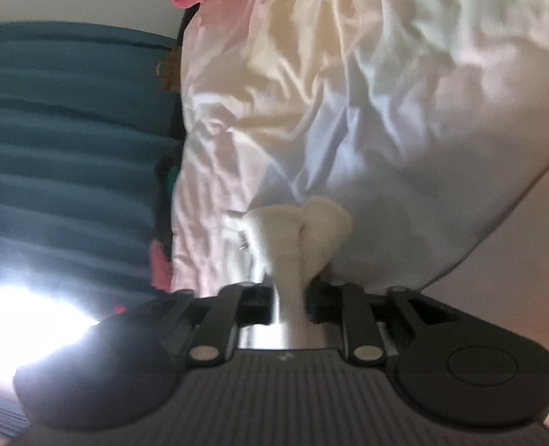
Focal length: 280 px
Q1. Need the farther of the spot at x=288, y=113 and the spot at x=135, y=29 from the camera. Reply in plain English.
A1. Farther: the spot at x=135, y=29

